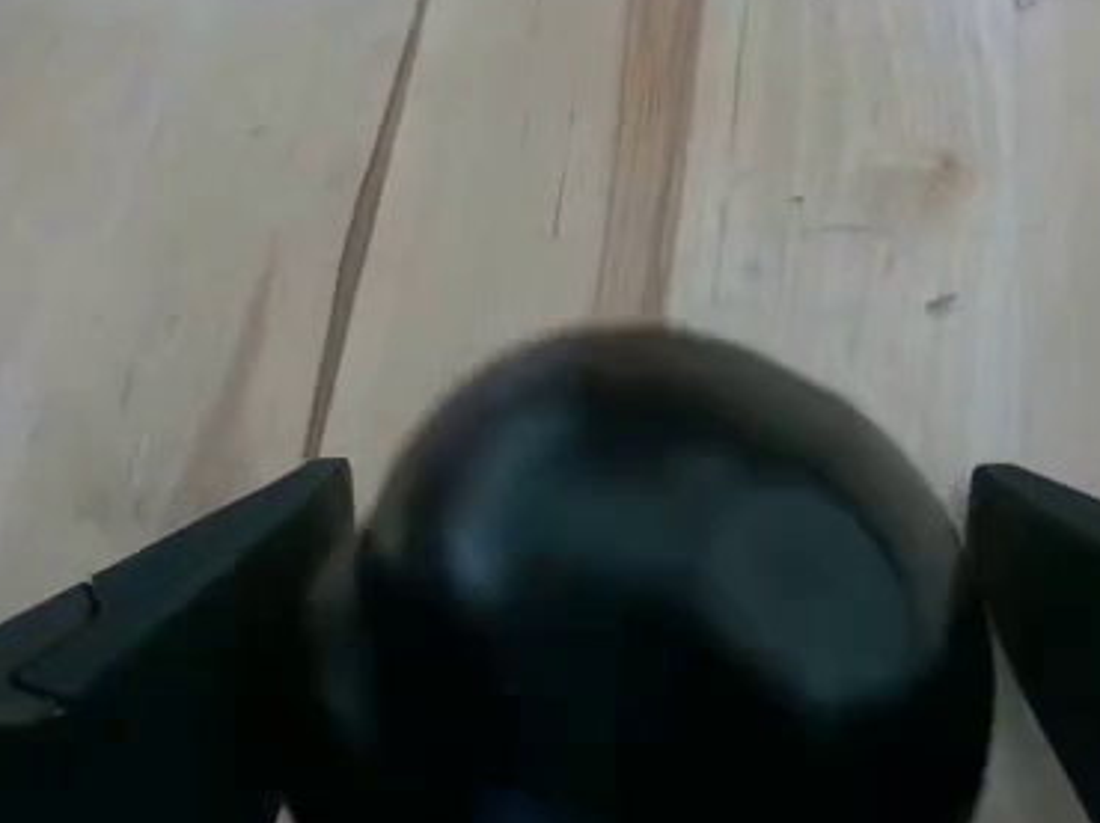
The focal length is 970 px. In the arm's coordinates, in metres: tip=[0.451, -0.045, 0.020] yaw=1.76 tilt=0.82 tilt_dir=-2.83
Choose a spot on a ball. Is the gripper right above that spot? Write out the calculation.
Ball: at (643, 595)
Spot straight below the gripper: (665, 503)
Error right in the image ≈ 0.000 m
Error up in the image ≈ -0.017 m
Image right, in the arm's axes = (cos(yaw), sin(yaw)) = (cos(1.76), sin(1.76)) = (-0.188, 0.982)
Image up, in the arm's axes = (-sin(yaw), cos(yaw)) = (-0.982, -0.188)
Move = error right · image right + error up · image up = 0.000 · (-0.188, 0.982) + (-0.017) · (-0.982, -0.188) = (0.017, 0.003) m
New position = tip + move = (0.451, -0.045) + (0.017, 0.003) = (0.468, -0.042) m
Distance to move = √(0.017² + 0.003²) = 0.017 m
Lined up (within 0.02 m)? 0.017 < 0.02, so yes
